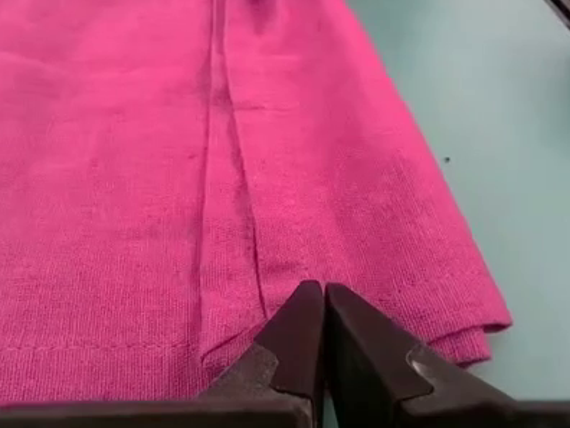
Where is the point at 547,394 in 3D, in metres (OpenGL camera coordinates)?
(0.071, -0.048, -0.124)

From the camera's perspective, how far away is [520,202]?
0.546 feet

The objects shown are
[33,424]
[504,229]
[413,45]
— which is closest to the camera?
[33,424]

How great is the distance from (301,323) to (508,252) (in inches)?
3.87

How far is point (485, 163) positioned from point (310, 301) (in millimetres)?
115

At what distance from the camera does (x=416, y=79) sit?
0.20 meters

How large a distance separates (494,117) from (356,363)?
0.505ft

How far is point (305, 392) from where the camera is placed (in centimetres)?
6.0

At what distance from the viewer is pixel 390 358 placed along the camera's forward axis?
0.07 m

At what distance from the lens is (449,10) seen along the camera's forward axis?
0.805 ft

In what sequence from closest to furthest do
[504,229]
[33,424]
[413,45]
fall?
[33,424] < [504,229] < [413,45]

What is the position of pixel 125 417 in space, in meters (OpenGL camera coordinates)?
(-0.012, -0.015, -0.035)

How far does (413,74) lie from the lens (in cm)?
20.7

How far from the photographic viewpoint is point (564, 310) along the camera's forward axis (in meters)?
0.14

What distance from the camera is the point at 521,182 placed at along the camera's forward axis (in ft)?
0.57

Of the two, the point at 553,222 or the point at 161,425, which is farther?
the point at 553,222

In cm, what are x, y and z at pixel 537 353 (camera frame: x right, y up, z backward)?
(7.1, -4.0, -13.1)

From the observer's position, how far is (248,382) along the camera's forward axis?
6.2cm

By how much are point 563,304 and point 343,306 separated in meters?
0.09

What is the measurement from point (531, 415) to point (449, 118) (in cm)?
17.1

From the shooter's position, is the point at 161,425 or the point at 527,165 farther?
the point at 527,165

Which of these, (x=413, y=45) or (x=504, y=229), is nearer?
(x=504, y=229)

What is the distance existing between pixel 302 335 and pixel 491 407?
0.04 metres
